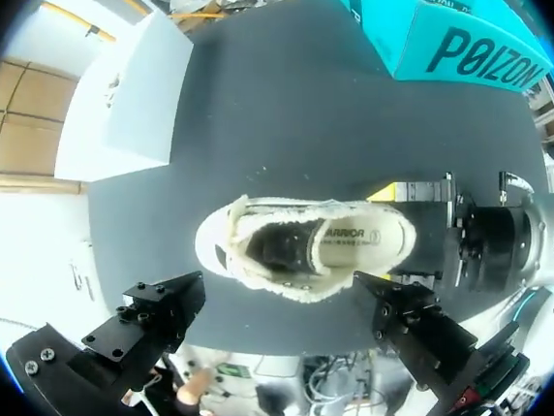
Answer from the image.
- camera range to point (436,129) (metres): 0.208
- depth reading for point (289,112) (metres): 0.265
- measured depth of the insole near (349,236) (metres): 0.219
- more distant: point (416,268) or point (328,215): point (416,268)
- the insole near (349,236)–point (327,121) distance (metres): 0.151
